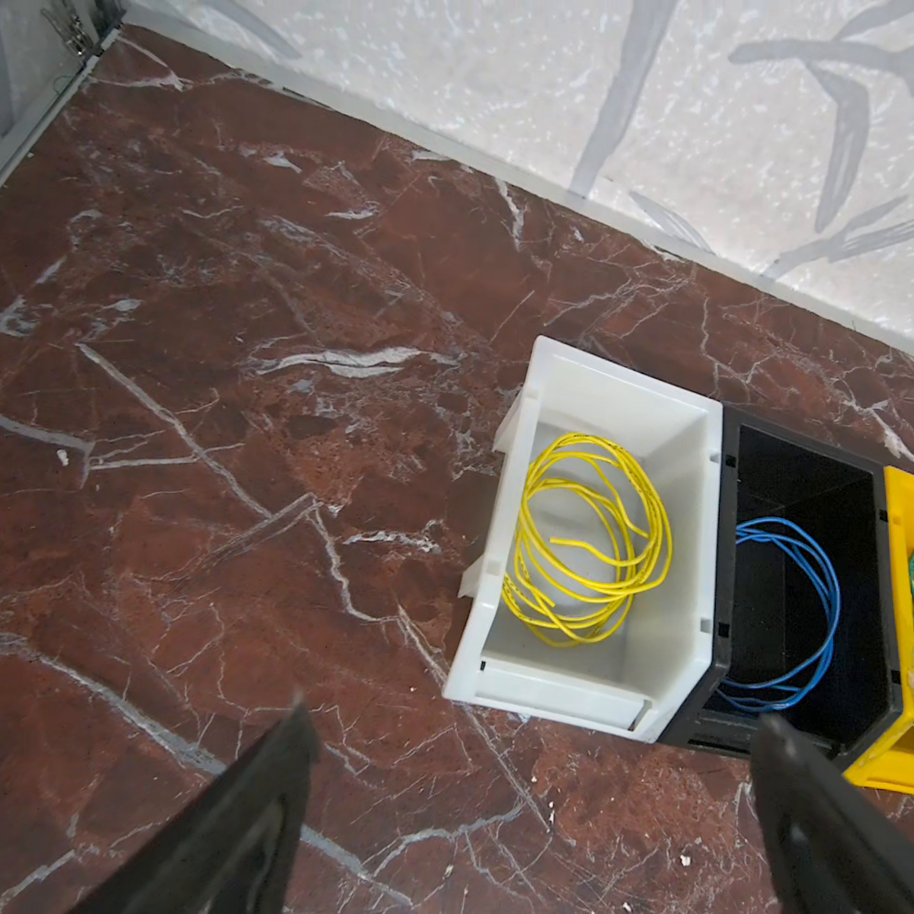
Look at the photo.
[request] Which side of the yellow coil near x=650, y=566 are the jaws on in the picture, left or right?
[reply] left
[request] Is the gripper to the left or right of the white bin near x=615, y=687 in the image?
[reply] left
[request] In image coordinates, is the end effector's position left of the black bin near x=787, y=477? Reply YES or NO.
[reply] YES
